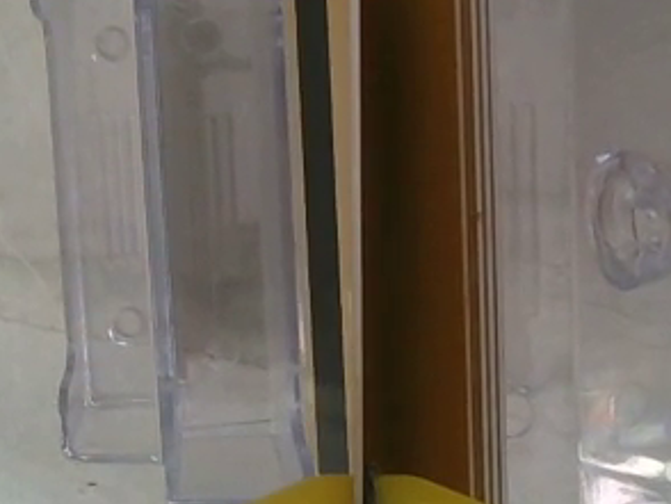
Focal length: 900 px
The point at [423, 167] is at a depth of 4.4 inches.
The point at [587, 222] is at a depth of 7.8 inches.
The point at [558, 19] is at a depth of 7.5 inches.
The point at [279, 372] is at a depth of 7.9 inches.
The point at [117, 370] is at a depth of 8.1 inches.
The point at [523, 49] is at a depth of 7.5 inches.
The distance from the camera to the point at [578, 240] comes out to 7.8 inches.
